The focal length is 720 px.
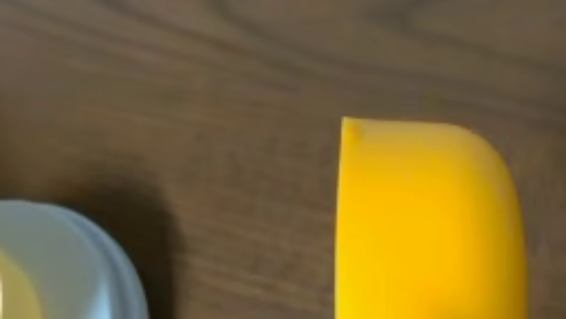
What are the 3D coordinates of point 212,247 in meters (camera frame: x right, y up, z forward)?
(-0.034, -0.044, 0.353)

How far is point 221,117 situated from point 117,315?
123mm

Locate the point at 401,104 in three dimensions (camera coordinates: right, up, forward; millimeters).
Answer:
(60, 27, 359)

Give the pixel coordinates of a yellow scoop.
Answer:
(428, 282)

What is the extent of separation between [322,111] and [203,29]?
0.309ft

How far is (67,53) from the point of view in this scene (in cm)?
44.3

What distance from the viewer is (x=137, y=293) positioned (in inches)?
13.15

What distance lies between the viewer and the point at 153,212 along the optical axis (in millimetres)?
373

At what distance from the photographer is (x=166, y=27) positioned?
0.429 m

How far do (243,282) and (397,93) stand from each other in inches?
4.79

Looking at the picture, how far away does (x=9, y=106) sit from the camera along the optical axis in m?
0.437

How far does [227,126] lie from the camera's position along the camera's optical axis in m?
0.384

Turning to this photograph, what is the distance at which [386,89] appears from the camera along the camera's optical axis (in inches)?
14.38

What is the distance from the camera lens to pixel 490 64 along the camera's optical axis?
13.95 inches

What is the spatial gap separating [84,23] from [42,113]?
6.3 cm
